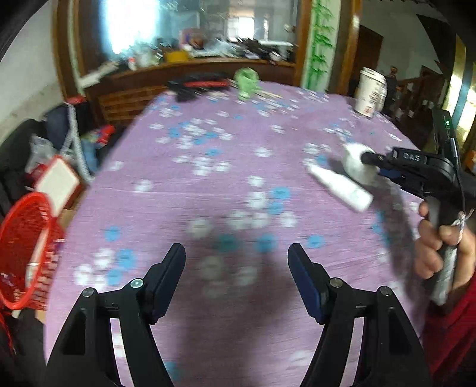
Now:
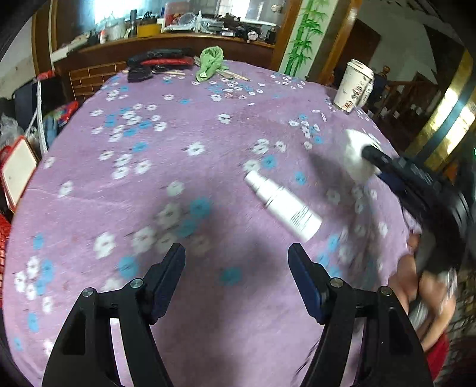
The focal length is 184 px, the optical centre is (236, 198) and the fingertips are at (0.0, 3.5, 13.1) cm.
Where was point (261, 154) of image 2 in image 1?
[315, 154]
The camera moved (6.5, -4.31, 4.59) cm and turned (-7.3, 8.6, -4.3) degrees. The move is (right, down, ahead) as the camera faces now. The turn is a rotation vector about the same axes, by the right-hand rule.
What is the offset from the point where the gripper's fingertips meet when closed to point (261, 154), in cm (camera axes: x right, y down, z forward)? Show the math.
Same point in image 1: (315, 154)
Lens distortion: too large to triangulate
Depth ~ 25.9 cm
Right of the camera = (x - centre x) * depth / focal length = (261 - 236) * 25.9 / 184 = 3.5 cm
Down from the camera = (y - centre y) * depth / focal length = (154 - 198) * 25.9 / 184 = -6.2 cm
Offset = (right, down, depth) - fingertips = (3.5, -6.2, 25.9) - (0.0, 3.5, 13.1) = (3.5, -9.7, 12.8) cm
If I closed now, would that point be between the fingertips? no
